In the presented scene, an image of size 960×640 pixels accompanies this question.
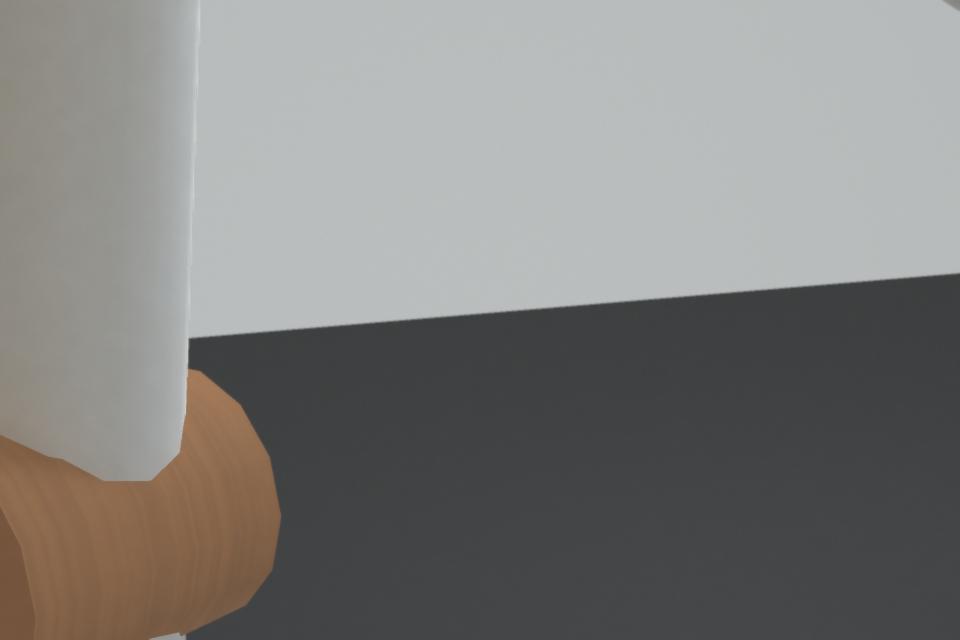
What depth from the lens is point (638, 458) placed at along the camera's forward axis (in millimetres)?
3563

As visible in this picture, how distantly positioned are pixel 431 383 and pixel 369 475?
0.93 m

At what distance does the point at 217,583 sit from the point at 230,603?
0.02 metres

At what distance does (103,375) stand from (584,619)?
231.0 cm

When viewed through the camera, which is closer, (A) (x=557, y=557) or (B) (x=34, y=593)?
(B) (x=34, y=593)

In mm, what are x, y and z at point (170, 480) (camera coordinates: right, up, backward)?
(-87, -45, -376)

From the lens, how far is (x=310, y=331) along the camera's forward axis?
5.00m

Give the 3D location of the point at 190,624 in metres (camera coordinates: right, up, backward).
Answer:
(-0.086, -0.090, -0.398)

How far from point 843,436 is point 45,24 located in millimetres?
3672

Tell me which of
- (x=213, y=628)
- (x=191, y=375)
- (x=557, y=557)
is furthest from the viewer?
(x=557, y=557)

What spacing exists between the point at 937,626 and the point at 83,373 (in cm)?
249.3

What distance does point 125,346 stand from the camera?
1.165 ft

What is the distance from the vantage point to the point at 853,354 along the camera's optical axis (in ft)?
15.72

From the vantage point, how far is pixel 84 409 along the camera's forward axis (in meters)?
0.35

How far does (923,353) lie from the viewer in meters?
4.83

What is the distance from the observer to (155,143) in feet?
1.14

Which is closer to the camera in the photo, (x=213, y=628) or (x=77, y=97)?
(x=77, y=97)

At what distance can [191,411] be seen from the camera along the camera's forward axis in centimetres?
39.7

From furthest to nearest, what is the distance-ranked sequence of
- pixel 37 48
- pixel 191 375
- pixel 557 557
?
pixel 557 557 → pixel 191 375 → pixel 37 48

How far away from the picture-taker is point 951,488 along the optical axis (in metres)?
3.37

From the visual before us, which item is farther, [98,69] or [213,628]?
[213,628]

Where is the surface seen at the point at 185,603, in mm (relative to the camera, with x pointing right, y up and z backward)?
(-84, -81, -383)

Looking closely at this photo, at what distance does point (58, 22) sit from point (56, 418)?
10.2cm
